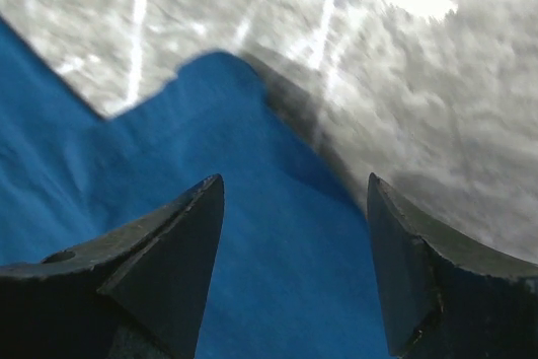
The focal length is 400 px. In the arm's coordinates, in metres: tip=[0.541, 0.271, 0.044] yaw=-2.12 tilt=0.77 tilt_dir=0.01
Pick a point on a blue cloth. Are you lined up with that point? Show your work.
Blue cloth: at (64, 173)
Where the gripper would land if lowered straight down: (318, 169)
Offset right in the image ≈ -0.182 m
Offset up in the image ≈ -0.032 m
Image right, in the arm's axes = (cos(yaw), sin(yaw)) = (cos(-2.12), sin(-2.12)) = (-0.522, -0.853)
Image up, in the arm's axes = (-sin(yaw), cos(yaw)) = (0.853, -0.522)
Move = offset right · image right + offset up · image up = -0.182 · (-0.522, -0.853) + (-0.032) · (0.853, -0.522) = (0.068, 0.172) m
Goal = tip + move = (0.541, 0.271) + (0.068, 0.172) = (0.609, 0.443) m
Distance to move = √(0.068² + 0.172²) = 0.185 m
Lined up (within 0.02 m)? 0.185 ≥ 0.02, so no
